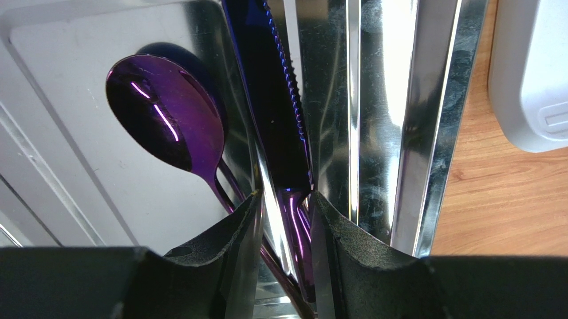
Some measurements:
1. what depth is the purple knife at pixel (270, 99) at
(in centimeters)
approx. 12.1cm
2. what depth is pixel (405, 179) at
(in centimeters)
approx. 14.9cm
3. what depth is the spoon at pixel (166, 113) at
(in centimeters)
approx. 10.5cm
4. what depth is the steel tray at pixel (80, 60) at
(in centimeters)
approx. 11.3cm
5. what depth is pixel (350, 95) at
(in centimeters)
approx. 12.4cm
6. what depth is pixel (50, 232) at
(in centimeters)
approx. 16.6cm
